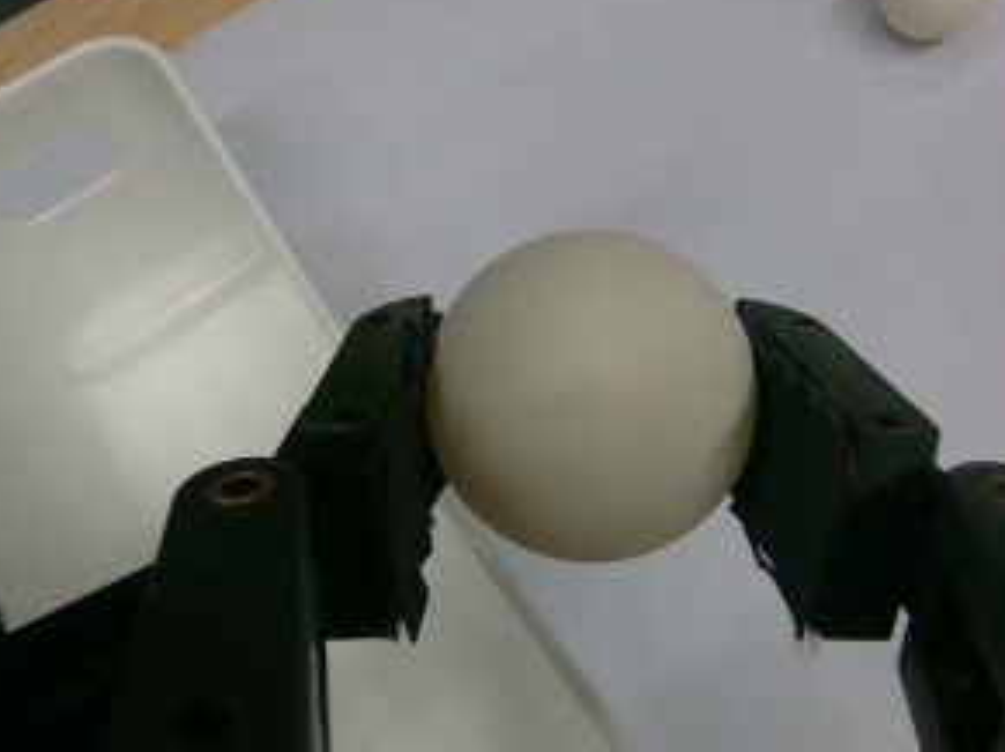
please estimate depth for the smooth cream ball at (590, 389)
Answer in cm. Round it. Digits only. 8
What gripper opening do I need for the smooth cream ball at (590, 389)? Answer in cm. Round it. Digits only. 4
